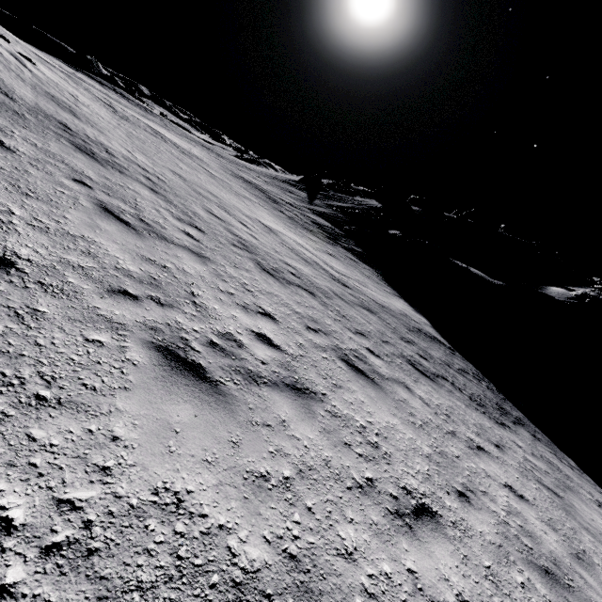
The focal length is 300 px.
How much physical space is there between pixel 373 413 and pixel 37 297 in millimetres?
5071

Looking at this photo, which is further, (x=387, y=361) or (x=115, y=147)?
(x=115, y=147)

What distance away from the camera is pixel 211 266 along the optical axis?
22.4ft

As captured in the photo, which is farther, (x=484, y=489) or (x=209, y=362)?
(x=484, y=489)

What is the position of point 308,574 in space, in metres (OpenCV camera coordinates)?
(0.06, 2.16, 2.38)

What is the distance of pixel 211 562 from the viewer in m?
2.07

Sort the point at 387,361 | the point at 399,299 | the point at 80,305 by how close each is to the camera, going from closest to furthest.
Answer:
the point at 80,305, the point at 387,361, the point at 399,299

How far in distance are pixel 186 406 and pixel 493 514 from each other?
17.0 ft

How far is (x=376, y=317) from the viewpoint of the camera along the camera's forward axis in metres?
13.0

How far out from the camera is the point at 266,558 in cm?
230

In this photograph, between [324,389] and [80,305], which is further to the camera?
[324,389]

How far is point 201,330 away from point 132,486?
2.41 meters

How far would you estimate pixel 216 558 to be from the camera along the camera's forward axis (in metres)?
2.11

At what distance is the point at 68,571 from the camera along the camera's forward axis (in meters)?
1.65

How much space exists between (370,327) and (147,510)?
9483 millimetres

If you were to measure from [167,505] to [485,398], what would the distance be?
12.8 m

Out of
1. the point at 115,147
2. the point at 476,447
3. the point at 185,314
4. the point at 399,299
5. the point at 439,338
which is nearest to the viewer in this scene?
the point at 185,314

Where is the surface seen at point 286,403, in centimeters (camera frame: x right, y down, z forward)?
(-20, 140, 410)

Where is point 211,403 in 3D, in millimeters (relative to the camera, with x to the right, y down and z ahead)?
(-983, 1127, 3295)

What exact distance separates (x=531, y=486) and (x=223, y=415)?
7723 millimetres

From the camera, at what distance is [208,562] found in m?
2.06

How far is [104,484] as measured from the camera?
2.09 m

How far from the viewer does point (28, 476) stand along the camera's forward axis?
6.18 ft
